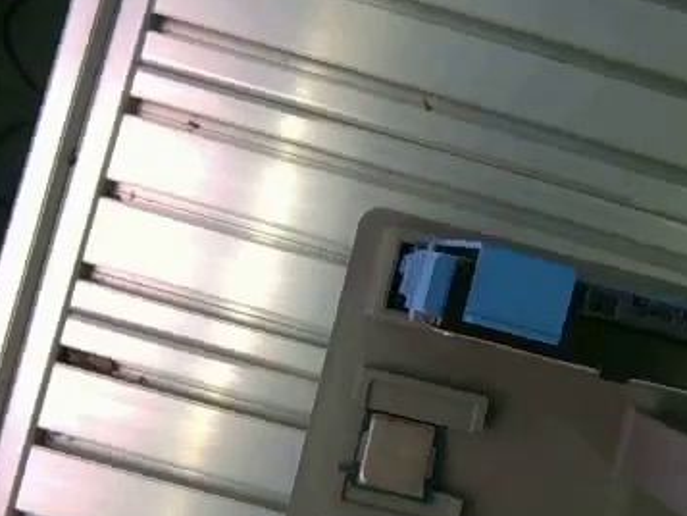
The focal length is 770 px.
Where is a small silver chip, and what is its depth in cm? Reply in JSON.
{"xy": [399, 447], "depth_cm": 34.1}
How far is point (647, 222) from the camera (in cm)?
36.0
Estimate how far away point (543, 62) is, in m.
0.357
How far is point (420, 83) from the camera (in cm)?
35.6
